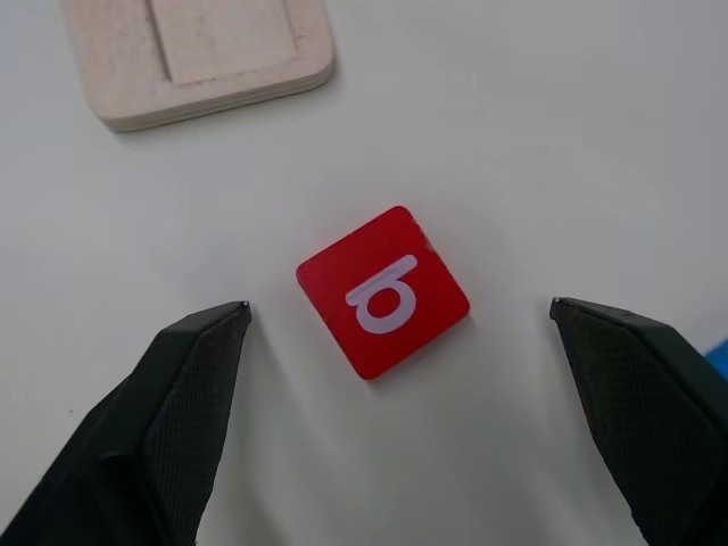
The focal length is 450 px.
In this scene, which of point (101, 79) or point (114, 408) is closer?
point (114, 408)

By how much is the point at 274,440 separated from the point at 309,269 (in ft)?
0.14

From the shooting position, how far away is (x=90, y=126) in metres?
0.11

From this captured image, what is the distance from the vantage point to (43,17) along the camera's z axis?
4.34 inches

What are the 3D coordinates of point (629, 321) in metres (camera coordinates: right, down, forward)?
(0.048, 0.009, 0.079)

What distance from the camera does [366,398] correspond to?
111 millimetres

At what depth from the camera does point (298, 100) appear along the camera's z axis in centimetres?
11.8

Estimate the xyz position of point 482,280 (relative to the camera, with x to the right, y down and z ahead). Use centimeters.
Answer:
(3.2, 0.2, 11.7)

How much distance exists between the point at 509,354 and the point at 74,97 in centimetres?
12.7

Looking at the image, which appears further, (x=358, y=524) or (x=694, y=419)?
(x=358, y=524)

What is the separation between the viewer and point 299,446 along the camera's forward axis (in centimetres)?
10.8

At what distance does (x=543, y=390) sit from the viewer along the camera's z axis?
11.5cm

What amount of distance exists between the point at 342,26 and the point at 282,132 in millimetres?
34

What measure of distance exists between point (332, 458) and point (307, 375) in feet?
0.07

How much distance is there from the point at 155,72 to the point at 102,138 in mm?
21

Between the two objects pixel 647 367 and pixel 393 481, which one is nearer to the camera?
pixel 647 367

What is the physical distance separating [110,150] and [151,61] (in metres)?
0.03

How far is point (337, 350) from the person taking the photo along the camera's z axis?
0.364 feet

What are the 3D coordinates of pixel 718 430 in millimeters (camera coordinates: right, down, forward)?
(47, 21, 58)

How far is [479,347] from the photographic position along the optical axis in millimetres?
115

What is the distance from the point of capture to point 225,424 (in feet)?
0.29
